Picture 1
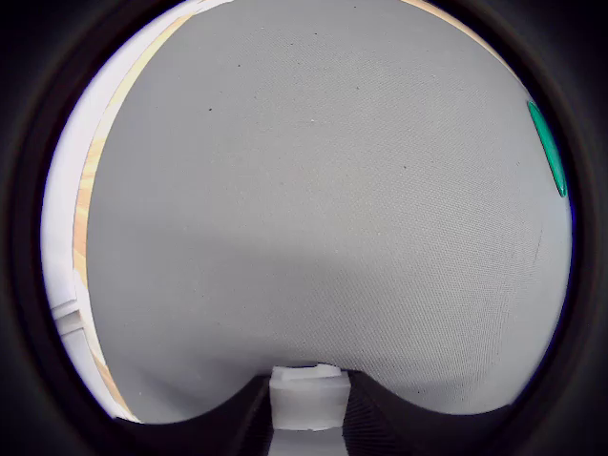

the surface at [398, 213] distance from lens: 0.075m
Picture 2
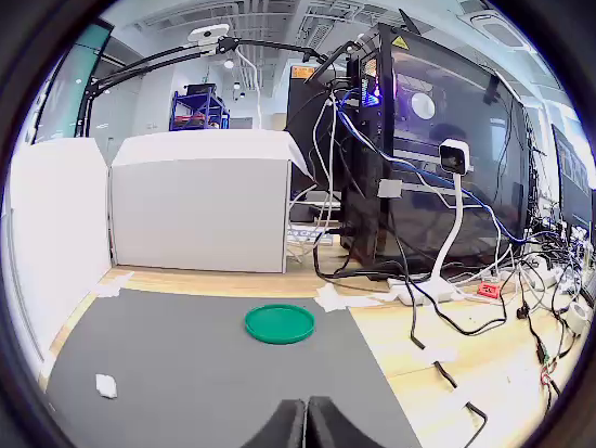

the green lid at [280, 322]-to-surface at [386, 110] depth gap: 0.082m
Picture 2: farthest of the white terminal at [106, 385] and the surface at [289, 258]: the surface at [289, 258]
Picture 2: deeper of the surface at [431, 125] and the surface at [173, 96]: the surface at [173, 96]
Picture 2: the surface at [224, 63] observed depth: 4.409m
